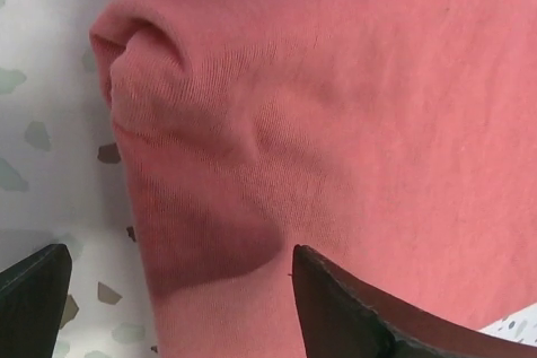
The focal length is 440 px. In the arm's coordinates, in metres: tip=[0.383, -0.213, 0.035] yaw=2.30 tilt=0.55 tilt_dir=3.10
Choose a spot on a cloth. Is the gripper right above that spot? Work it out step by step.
Cloth: at (327, 77)
Going straight down, the gripper lands at: (179, 252)
Error right in the image: about 0.036 m
Error up in the image: about 0.060 m
Image right, in the arm's axes = (cos(yaw), sin(yaw)) = (cos(2.30), sin(2.30)) = (-0.666, 0.746)
Image up, in the arm's axes = (-sin(yaw), cos(yaw)) = (-0.746, -0.666)
Move = error right * image right + error up * image up = 0.036 * (-0.666, 0.746) + 0.060 * (-0.746, -0.666) = (-0.069, -0.013) m
New position = tip + move = (0.383, -0.213) + (-0.069, -0.013) = (0.314, -0.226) m
Length of the move = sqrt((-0.069)^2 + (-0.013)^2) = 0.070 m
Lined up (within 0.02 m)? 0.070 >= 0.02, so no
